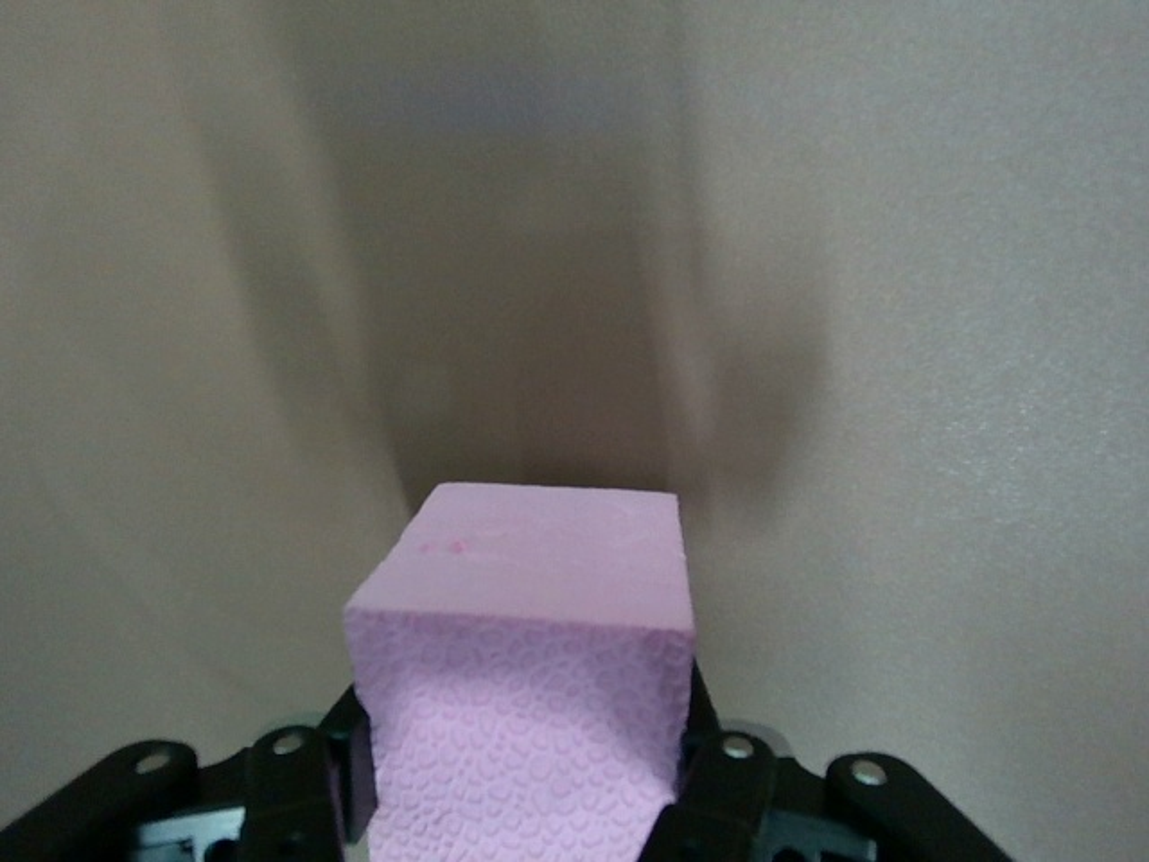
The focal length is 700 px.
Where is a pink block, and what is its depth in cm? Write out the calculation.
Pixel: (521, 633)
Opposite edges: (354, 672), (688, 672)
Size in the image = 688 - 354 = 334 px
Actual size: about 5.8 cm
Distance = focal length * actual size / size in the image = 700 * 5.8 / 334 = 12.2 cm
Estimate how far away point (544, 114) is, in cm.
15.1
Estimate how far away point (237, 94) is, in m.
0.169
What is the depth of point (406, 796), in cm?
12.8
